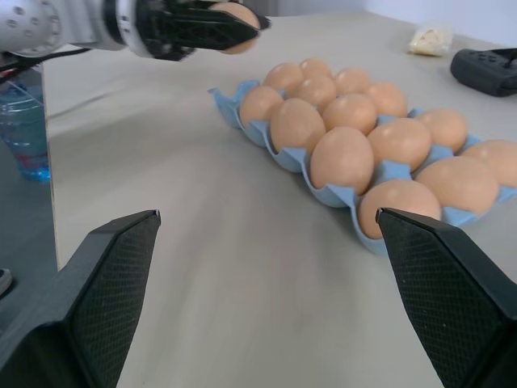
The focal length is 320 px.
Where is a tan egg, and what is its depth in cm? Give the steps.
Position in the image: (464, 183)
Edge pixels: (439, 160), (488, 208)
Apparent size = sqrt((488 - 439)**2 + (208 - 160)**2) = 69 px
Actual size ~ 3.9 cm
Depth = focal length * actual size / apparent size = 320 * 3.9 / 69 = 18.1 cm
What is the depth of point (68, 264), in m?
0.066
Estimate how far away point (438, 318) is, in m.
0.071
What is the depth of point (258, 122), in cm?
25.7
